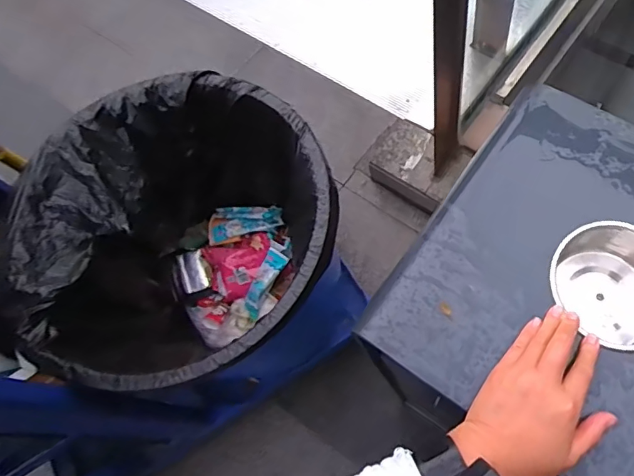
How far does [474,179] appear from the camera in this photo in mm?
521

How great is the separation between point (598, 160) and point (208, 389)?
99.9 centimetres

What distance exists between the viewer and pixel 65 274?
865 mm

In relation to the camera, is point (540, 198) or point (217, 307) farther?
point (217, 307)

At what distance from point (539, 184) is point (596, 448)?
10.04 inches

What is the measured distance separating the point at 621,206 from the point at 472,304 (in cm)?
18.6

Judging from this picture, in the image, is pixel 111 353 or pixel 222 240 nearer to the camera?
pixel 111 353

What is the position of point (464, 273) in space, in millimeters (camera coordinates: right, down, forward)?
(146, 35, 475)

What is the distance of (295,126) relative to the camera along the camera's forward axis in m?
0.838

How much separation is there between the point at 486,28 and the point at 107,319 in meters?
1.251

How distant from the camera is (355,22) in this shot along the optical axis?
6.607 feet

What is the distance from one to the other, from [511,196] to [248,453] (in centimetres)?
112.9

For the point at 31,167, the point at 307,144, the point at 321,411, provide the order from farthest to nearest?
the point at 321,411 → the point at 31,167 → the point at 307,144

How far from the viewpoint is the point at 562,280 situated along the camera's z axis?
503 millimetres

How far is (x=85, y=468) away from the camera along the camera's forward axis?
1.168 m

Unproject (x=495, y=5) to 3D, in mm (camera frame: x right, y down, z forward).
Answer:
(520, -679, 1349)

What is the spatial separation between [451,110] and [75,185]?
30.87 inches

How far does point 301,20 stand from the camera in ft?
6.366

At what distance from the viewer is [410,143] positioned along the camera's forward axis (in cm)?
142.0

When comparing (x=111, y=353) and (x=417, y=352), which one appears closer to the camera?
(x=417, y=352)

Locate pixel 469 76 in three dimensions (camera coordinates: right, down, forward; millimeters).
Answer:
(499, -527, 1537)

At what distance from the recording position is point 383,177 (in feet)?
4.730

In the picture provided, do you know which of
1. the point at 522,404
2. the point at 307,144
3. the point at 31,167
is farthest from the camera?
the point at 31,167
